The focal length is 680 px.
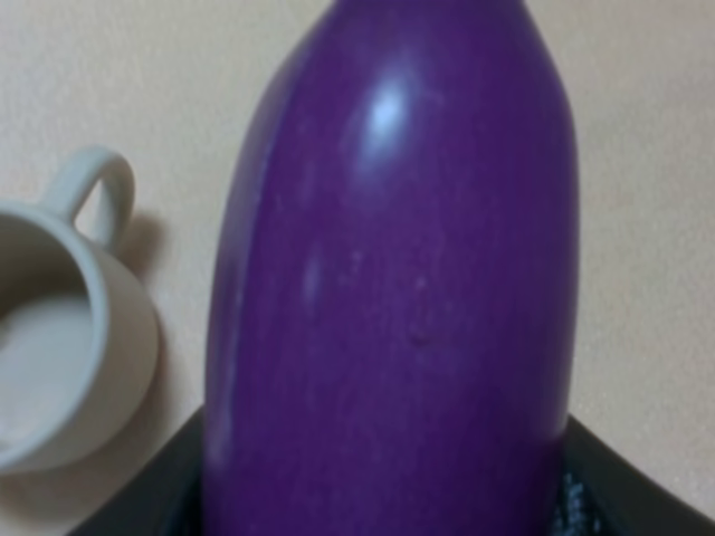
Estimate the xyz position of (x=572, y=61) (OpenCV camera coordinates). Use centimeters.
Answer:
(5.7, -5.5, 18.4)

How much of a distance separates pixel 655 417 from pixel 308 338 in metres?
0.125

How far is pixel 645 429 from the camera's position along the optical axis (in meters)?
0.163

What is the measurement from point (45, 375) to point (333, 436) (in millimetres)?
121

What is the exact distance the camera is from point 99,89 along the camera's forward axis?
18.3 cm

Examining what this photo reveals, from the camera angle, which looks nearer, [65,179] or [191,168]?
[65,179]

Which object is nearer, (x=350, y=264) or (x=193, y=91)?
(x=350, y=264)

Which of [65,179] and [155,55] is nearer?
[65,179]

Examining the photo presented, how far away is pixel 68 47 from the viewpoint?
0.186 meters

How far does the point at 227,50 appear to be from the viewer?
0.609 feet

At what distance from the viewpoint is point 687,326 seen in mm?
169

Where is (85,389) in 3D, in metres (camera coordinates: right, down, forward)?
(-0.049, 0.022, 0.123)

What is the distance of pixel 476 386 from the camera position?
70 mm

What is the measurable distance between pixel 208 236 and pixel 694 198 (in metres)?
0.125

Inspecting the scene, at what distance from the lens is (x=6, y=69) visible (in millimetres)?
185

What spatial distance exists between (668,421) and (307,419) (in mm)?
124

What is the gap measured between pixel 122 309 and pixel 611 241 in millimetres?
118

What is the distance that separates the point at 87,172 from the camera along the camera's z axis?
14.1cm

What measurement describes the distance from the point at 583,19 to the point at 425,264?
14.7cm

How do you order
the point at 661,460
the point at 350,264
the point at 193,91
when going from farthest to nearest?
1. the point at 193,91
2. the point at 661,460
3. the point at 350,264

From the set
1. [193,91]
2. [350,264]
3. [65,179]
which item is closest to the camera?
[350,264]

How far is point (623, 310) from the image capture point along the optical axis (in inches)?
6.66

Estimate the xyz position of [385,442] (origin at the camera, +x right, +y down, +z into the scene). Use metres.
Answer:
(0.003, 0.018, 0.069)
